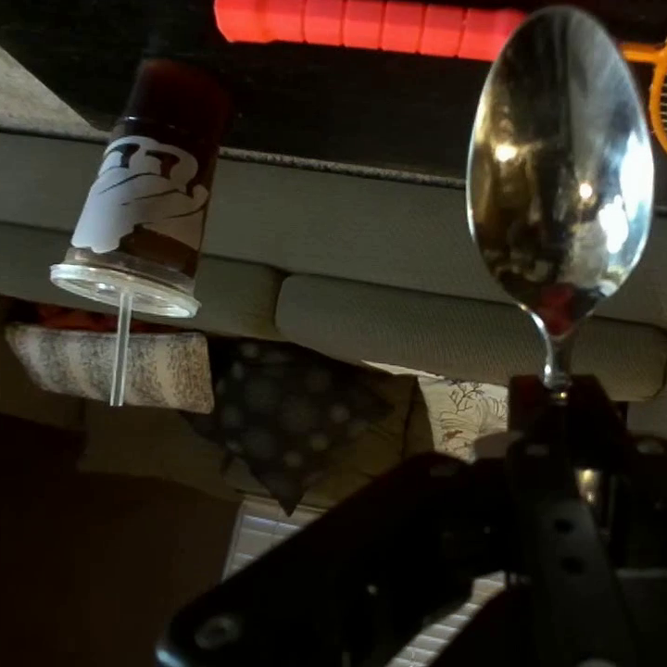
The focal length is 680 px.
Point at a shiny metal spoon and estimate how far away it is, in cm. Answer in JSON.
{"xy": [560, 156], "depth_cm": 14.3}
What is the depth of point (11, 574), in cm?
182.3
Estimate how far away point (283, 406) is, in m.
1.57
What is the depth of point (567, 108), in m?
0.14
